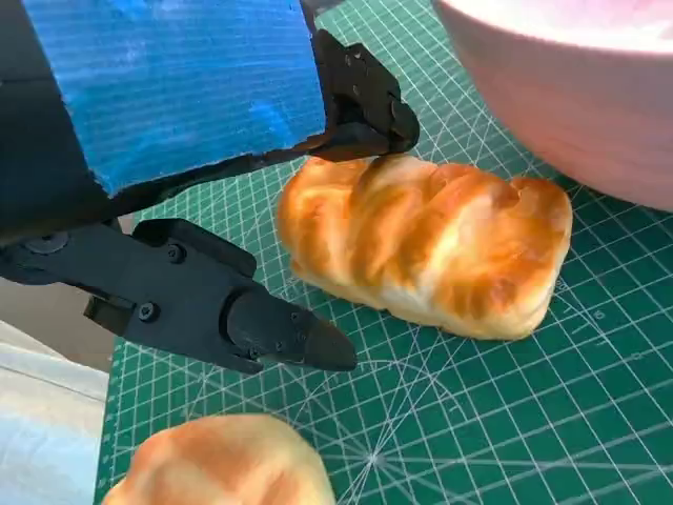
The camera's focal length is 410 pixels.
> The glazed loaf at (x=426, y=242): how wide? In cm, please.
6.1 cm
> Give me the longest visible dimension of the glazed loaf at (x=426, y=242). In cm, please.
10.6 cm
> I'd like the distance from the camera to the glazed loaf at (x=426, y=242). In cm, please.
13.8 cm
